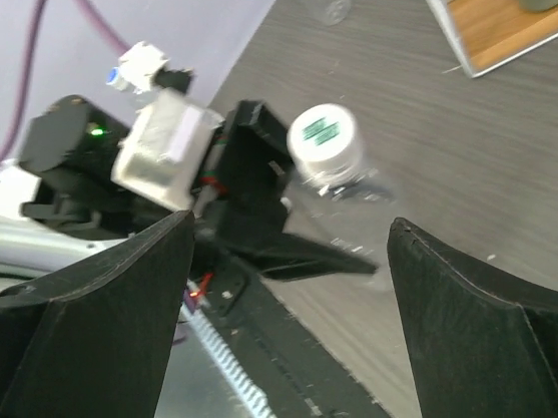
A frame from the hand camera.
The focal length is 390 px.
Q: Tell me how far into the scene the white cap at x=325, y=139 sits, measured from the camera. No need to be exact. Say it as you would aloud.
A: seven inches
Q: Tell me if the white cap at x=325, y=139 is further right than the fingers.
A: yep
